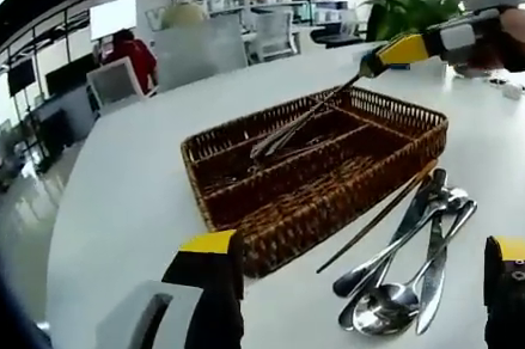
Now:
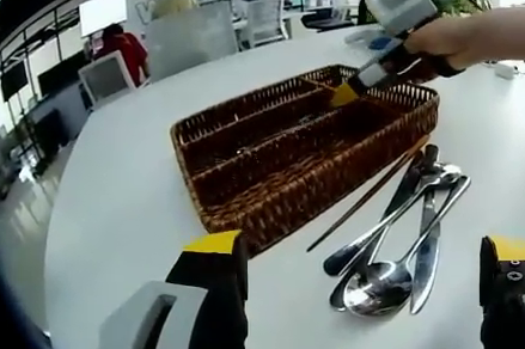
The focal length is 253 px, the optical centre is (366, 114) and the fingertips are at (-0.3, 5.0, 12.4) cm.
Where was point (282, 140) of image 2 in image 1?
[293, 162]
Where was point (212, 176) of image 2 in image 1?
[223, 196]
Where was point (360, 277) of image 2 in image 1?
[369, 300]
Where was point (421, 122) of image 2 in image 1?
[430, 147]
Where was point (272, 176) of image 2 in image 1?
[282, 197]
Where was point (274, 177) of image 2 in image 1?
[284, 198]
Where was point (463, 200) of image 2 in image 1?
[469, 224]
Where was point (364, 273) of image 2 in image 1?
[373, 295]
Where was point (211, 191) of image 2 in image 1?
[222, 211]
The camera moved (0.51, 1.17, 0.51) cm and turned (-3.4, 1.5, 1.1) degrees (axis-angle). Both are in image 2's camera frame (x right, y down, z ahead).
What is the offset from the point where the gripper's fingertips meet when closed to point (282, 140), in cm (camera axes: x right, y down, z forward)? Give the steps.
In image 1: (293, 162)
Lens distortion: small
With the camera's turn undone = (293, 162) rotated by (3.4, -1.5, -1.1) degrees = (287, 148)
Parallax in y = 148 - 140 = 8 px, too small to triangulate
Depth by eye: about 28.0 cm
Right of the camera: about -9.7 cm
Down from the camera: about 3.0 cm
From the fingertips = (right, down, depth) - fingertips = (-9.7, 3.0, 28.0) - (-0.3, 5.0, 12.4) = (-9.4, -2.0, 15.6) cm
Would closing now pinch that exact spot? no
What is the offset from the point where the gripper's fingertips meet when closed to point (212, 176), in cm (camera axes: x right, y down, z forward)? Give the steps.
In image 1: (223, 196)
Lens distortion: too large to triangulate
Depth by eye: about 22.0 cm
Right of the camera: about -15.9 cm
Down from the camera: about 6.3 cm
From the fingertips = (right, down, depth) - fingertips = (-15.9, 6.3, 22.0) - (-0.3, 5.0, 12.4) = (-15.6, 1.3, 9.6) cm
Would closing now pinch that exact spot? no
